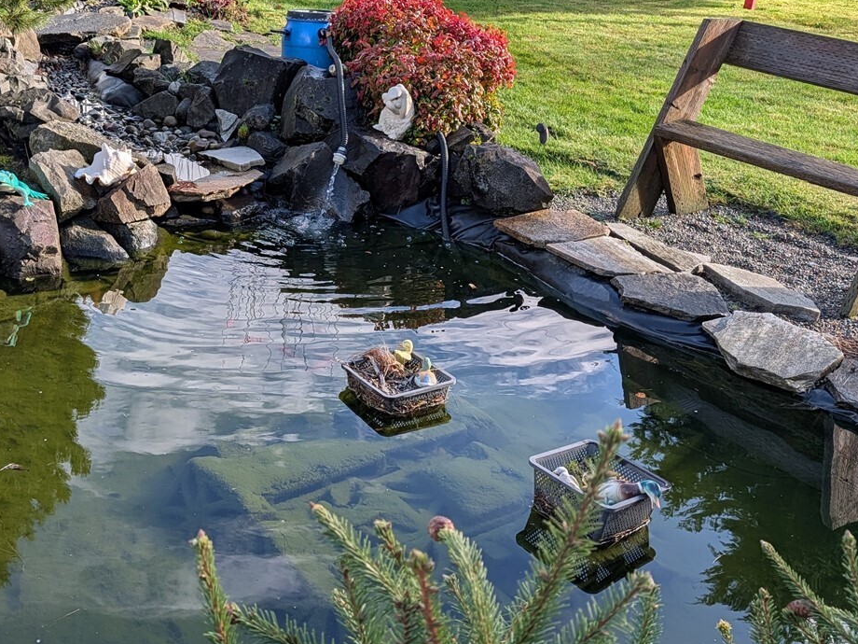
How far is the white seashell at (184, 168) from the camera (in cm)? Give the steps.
Opposite edges: (161, 155), (209, 175)
Physical span: about 22.5 cm
Span in pixels = sqrt((209 - 161)^2 + (175 - 155)^2) = 52 px
Focal length: about 1030 px
Distance = focal length * physical span / span in pixels = 1030 * 22.5 / 52 = 445.7 cm
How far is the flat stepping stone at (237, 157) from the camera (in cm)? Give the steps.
Opposite edges: (201, 154), (265, 163)
Physical span: about 33.9 cm
Span in pixels = sqrt((265 - 201)^2 + (163 - 154)^2) = 65 px
Distance = focal length * physical span / span in pixels = 1030 * 33.9 / 65 = 537.2 cm
